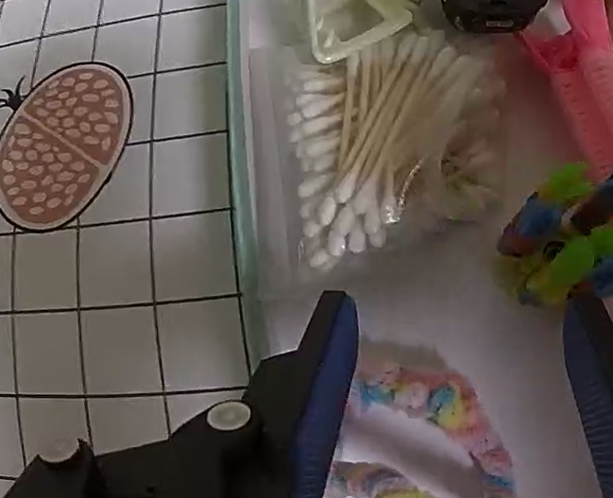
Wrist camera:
- the surface at (405,440) depth from viewpoint: 15.8 centimetres
- the surface at (303,186) distance from lens: 17.2 centimetres
- the surface at (301,256) z distance from camera: 17.4 centimetres
- the surface at (266,115) to the surface at (378,372) depth separation: 2.9 centimetres
